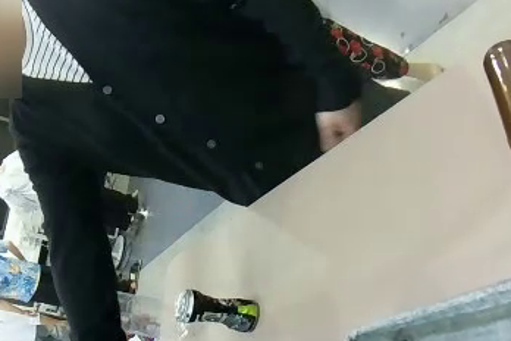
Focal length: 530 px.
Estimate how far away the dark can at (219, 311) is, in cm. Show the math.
True span: about 13.3 cm
Edges: (176, 304), (257, 317)
Apparent span = sqrt((257 - 176)^2 + (317 - 304)^2) = 82 px
Distance = focal length * true span / apparent span = 530 * 13.3 / 82 = 86.0 cm
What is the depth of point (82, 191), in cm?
94.1
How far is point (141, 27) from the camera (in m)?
0.767
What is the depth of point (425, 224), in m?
0.562
